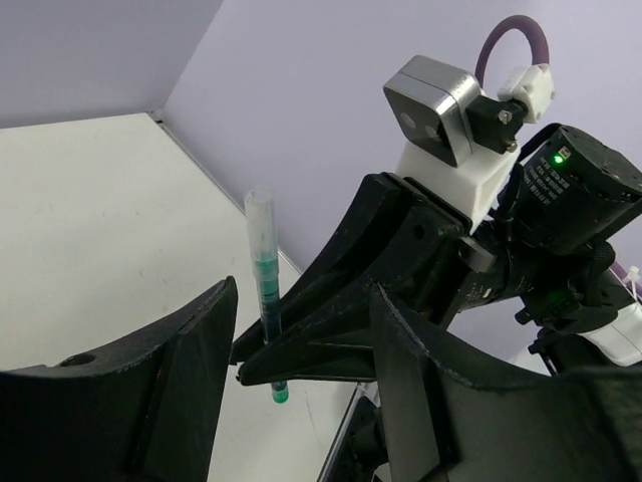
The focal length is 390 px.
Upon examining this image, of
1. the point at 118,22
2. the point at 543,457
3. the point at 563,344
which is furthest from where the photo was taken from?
the point at 118,22

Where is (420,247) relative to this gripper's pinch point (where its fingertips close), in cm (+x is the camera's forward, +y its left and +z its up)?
(2.9, -5.2, 1.6)

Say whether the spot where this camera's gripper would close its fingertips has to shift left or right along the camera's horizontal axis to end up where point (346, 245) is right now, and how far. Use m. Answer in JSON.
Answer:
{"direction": "right", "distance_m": 0.020}

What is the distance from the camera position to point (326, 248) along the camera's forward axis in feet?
0.705

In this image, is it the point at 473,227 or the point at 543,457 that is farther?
the point at 473,227

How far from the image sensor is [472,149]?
0.602 ft

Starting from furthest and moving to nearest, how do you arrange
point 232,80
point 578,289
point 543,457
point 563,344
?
1. point 232,80
2. point 563,344
3. point 578,289
4. point 543,457

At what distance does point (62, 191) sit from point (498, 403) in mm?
678

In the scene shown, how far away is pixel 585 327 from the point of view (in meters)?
0.277

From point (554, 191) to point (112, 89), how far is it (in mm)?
749

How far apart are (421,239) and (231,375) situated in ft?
1.591

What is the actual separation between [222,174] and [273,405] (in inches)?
20.38

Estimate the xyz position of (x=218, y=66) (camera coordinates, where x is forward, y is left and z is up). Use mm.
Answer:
(799, 207, 362)

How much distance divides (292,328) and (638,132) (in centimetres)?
69.0

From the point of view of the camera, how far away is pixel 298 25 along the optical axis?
717 millimetres

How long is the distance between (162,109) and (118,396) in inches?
36.74

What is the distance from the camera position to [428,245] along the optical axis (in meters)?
0.176

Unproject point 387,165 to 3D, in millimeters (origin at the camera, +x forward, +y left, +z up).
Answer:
(755, -131, 151)

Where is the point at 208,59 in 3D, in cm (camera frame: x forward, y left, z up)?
(80.1, 22.9, 37.7)

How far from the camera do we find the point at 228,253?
73.9 centimetres

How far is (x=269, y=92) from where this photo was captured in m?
0.783

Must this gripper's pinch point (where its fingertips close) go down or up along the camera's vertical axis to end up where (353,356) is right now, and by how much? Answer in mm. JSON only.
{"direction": "down", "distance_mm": 42}

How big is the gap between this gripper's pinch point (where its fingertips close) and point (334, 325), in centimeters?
4.8

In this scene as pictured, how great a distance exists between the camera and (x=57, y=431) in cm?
5.4

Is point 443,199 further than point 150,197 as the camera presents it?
No

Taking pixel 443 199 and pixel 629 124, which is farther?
pixel 629 124

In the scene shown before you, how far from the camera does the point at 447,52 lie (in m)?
0.652
